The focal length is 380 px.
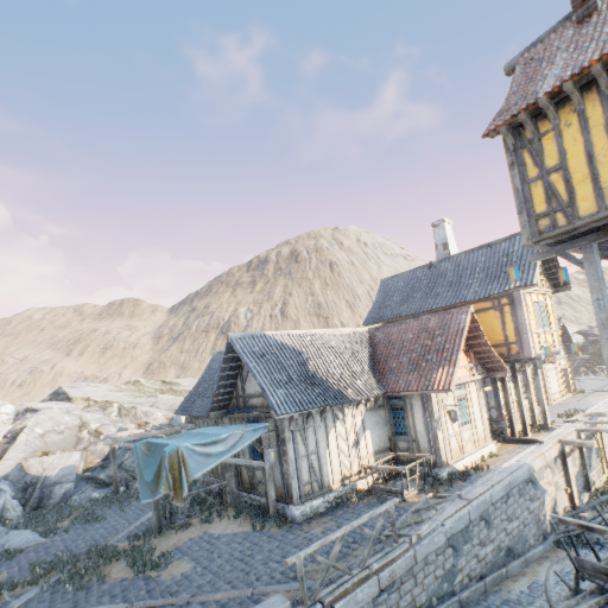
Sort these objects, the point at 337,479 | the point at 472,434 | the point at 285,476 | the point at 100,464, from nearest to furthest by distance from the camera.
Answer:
1. the point at 285,476
2. the point at 337,479
3. the point at 472,434
4. the point at 100,464

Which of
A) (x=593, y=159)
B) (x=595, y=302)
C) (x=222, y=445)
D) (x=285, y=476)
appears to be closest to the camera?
(x=593, y=159)

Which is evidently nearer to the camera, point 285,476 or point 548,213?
point 548,213

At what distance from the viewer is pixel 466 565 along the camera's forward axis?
10.0m

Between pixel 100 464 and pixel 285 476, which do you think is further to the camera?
pixel 100 464

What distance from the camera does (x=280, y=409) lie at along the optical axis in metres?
12.1

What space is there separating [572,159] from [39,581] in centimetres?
1722

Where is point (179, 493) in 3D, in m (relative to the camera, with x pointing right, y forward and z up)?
(-3.43, 10.53, -5.33)

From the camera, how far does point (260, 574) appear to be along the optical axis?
29.0 feet

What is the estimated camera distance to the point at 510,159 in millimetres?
9498

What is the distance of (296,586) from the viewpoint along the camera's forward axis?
8.04 m

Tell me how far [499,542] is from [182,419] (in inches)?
772

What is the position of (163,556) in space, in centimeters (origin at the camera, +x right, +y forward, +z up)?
(-386, 1034, -702)

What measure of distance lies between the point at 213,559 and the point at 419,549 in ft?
18.1

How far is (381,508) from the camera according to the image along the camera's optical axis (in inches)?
342

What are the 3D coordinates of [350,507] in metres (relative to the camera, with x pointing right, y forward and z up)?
(1.59, 12.13, -6.83)

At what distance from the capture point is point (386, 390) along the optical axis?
1512 cm

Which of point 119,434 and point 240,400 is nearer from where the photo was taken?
point 240,400

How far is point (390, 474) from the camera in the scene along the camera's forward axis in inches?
572

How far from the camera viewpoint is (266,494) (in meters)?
12.3

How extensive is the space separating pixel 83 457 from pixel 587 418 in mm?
27027

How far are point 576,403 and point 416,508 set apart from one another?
803 inches

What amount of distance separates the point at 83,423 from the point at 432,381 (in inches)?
821
